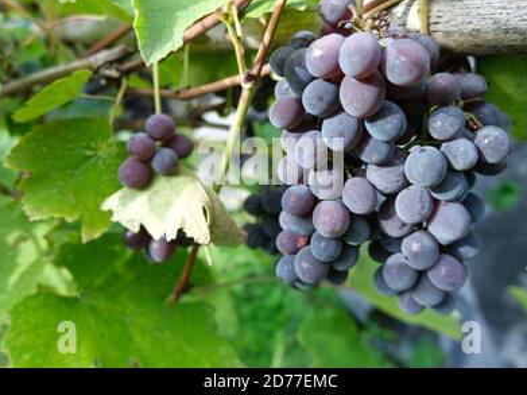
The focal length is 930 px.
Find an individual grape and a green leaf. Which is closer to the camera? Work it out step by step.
Individual grape: at (363, 95), depth ≈ 35.8 cm
Green leaf: at (116, 316), depth ≈ 53.8 cm
Depths: 35.8 < 53.8
Closer: individual grape
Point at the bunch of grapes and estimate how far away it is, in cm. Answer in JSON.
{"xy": [380, 158], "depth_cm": 37.7}
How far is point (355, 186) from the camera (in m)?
0.386
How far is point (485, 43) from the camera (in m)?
0.389
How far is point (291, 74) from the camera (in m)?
0.380
